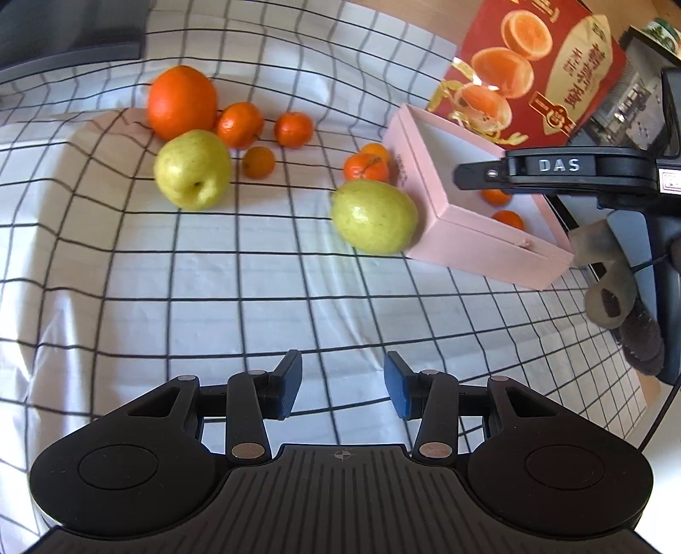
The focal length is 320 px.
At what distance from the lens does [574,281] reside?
15.65 inches

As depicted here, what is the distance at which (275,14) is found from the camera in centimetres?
29.0

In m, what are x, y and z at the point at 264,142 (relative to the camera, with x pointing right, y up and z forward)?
(-0.081, 0.149, 0.311)

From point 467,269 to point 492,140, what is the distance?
23.8 centimetres

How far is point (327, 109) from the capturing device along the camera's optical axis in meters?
0.344

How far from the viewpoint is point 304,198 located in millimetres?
281

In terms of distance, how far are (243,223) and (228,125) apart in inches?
4.12

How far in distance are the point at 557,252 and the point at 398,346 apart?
209 mm

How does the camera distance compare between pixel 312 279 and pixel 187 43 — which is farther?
pixel 187 43

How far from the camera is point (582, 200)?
1.385 feet

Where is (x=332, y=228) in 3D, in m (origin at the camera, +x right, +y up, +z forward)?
(-0.007, 0.046, 0.270)

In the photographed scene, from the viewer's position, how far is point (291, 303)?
0.711 ft

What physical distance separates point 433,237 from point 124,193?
26.2 centimetres

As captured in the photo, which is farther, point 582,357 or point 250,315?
point 582,357

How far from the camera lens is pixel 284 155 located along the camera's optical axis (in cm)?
30.9

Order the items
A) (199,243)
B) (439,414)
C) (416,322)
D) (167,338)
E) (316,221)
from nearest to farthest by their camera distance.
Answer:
(439,414)
(167,338)
(199,243)
(416,322)
(316,221)

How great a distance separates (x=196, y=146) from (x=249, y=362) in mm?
149

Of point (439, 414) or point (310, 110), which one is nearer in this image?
point (439, 414)

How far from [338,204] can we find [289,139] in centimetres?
11.1

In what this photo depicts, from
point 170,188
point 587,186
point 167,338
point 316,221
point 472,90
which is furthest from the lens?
point 472,90

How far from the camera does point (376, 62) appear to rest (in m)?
0.376

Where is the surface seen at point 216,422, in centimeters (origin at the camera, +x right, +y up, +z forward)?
(-6.8, -7.7, 15.4)

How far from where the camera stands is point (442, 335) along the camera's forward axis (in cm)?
24.6
